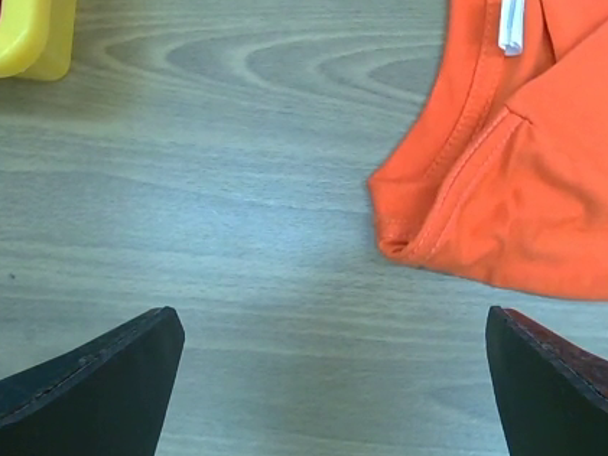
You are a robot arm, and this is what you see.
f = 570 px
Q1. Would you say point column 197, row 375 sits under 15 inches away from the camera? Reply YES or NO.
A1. YES

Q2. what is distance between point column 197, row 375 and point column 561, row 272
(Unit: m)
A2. 0.170

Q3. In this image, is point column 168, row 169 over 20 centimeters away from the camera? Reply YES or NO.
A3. YES

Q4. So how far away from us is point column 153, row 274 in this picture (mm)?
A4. 259

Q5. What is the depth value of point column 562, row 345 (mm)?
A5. 106

